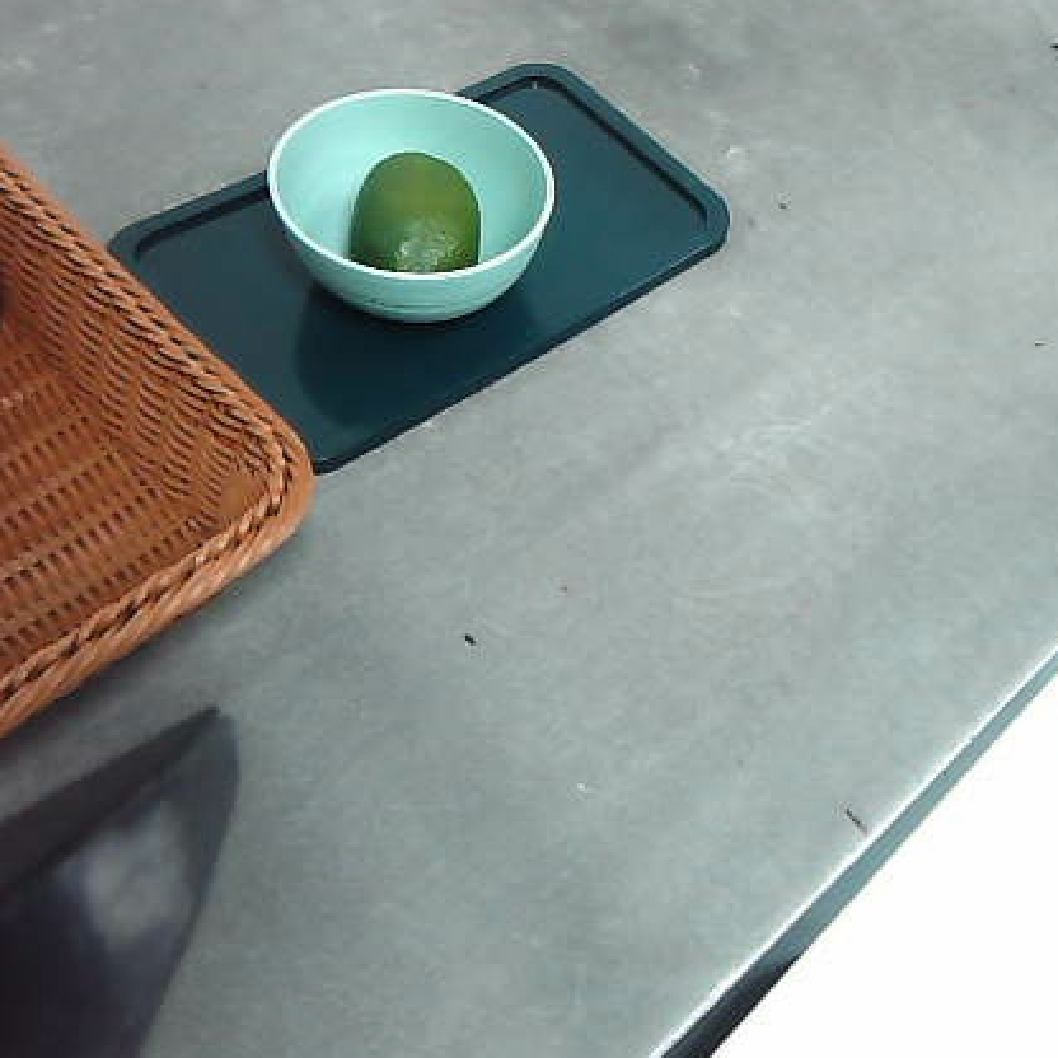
With pixel x increasing to the right, is the image centre's x minus the pale teal bowl near (321, 164)'s x-coordinate positive or negative?
Answer: positive
To put the pale teal bowl near (321, 164) at the image centre by turning the camera, should the camera turn right or left?
Answer: left
If you rescaled a life-size picture of the pale teal bowl near (321, 164) to the real size of the avocado, would it get bigger?
Answer: no
A case fits the avocado snugly. Would there be room to spare if the pale teal bowl near (321, 164) were put in it instead?
Answer: no
